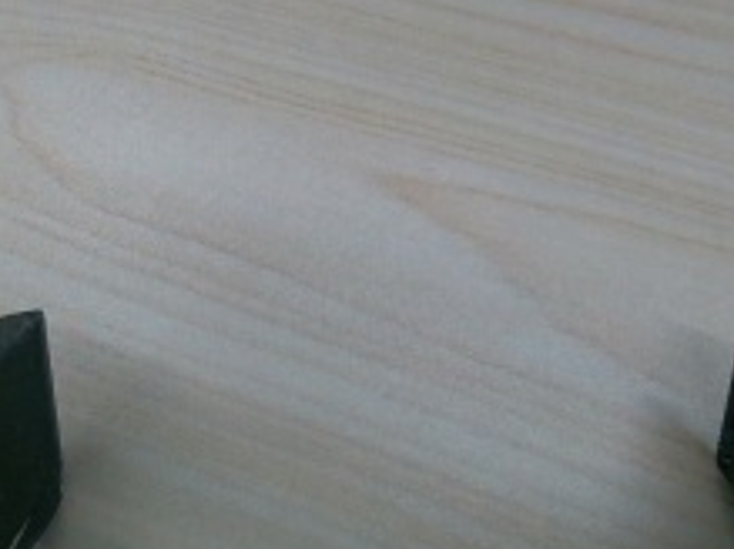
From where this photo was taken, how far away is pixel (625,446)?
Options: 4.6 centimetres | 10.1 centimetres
10.1 centimetres
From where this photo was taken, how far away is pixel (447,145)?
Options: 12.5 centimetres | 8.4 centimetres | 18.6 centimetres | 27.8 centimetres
12.5 centimetres
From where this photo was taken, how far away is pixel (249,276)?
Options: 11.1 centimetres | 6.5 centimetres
11.1 centimetres
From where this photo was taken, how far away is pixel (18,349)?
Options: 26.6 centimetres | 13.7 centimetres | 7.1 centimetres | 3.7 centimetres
7.1 centimetres
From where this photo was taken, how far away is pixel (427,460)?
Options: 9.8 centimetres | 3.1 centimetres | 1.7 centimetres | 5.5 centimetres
9.8 centimetres
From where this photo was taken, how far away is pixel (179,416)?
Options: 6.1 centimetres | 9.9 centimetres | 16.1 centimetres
9.9 centimetres
